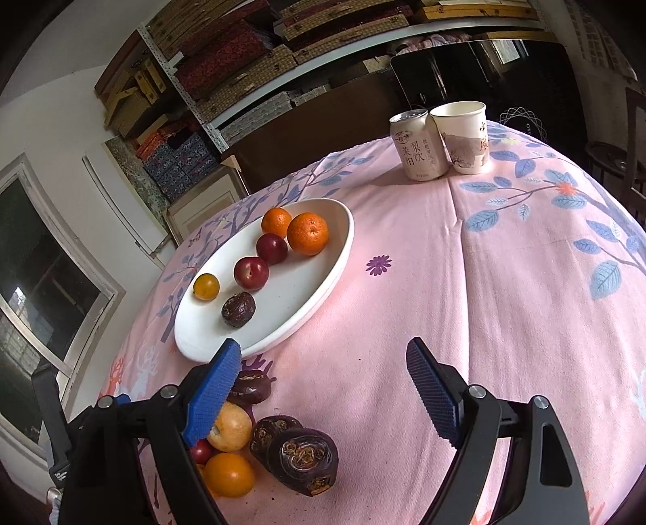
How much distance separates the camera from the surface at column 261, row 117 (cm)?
100.6 centimetres
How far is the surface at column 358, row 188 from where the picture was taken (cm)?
36.3 centimetres
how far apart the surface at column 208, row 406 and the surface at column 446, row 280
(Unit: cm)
18.0 centimetres
